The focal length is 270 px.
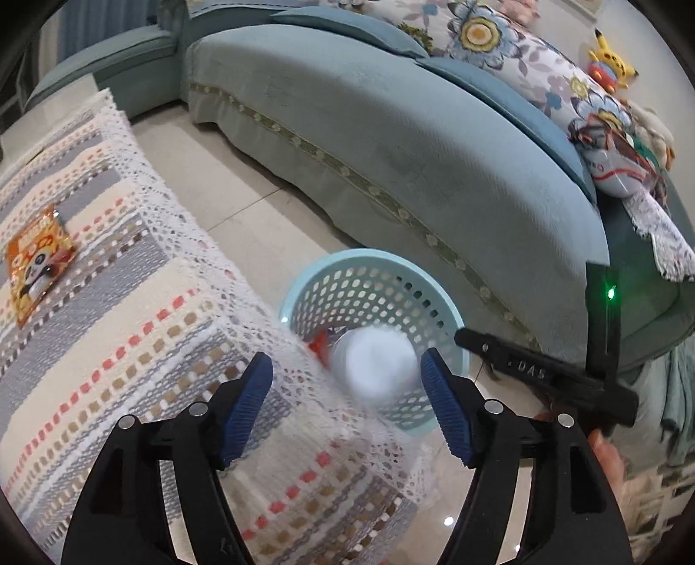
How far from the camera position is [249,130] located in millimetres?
665

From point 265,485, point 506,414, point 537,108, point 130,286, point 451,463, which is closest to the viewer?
point 506,414

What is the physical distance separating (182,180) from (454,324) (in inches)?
32.95

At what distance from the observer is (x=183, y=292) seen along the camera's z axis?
14.0 cm

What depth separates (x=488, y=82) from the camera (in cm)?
54.9

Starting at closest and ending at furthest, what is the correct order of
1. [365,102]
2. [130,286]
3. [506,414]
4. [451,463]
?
[506,414] → [130,286] → [365,102] → [451,463]

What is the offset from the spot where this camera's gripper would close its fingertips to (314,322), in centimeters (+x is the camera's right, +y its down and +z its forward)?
(-5.9, 2.7, 34.5)

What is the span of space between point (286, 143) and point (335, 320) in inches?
18.65

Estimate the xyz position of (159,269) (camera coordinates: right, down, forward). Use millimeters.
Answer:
(-121, -12, 141)

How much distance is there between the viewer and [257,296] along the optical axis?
0.529 ft

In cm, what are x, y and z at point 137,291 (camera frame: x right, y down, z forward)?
(-13.1, 0.2, 13.0)

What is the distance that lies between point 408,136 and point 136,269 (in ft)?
1.55

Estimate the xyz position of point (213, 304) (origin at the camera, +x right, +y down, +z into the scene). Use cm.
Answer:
(-7.8, 1.0, 14.3)

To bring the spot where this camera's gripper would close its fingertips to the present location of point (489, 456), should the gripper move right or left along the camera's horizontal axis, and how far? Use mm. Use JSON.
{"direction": "right", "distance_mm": 39}

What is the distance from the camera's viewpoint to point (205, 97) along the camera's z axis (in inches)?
26.87

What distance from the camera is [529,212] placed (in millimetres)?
376

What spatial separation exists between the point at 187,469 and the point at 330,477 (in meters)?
0.09

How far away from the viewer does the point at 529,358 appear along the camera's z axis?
0.14 m

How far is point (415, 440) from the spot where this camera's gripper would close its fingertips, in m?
0.08

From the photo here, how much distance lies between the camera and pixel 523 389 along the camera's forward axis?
25.26 inches

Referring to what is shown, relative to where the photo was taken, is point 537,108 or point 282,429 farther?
point 537,108

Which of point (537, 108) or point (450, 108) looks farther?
point (537, 108)

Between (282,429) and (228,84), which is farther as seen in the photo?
(228,84)

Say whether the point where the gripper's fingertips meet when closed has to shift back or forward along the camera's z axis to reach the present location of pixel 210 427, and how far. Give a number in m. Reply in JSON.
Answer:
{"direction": "back", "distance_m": 0.063}

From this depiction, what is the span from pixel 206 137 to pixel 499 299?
109.1 centimetres

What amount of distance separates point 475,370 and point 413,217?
0.44m

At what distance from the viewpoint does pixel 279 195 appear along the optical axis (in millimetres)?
746
